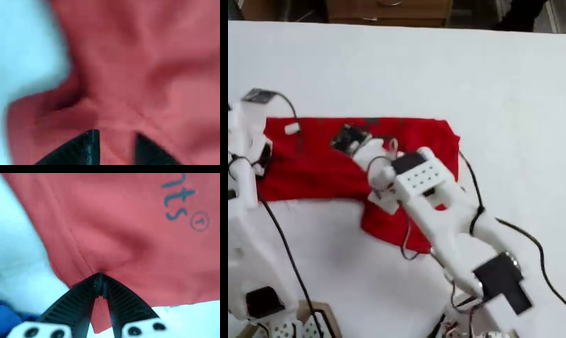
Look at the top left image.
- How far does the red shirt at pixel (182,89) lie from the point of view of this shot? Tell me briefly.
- Maybe 143 millimetres.
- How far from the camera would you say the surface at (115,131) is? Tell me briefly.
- 141 millimetres or so.
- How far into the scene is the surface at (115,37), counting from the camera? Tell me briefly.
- Estimated at 136 millimetres.
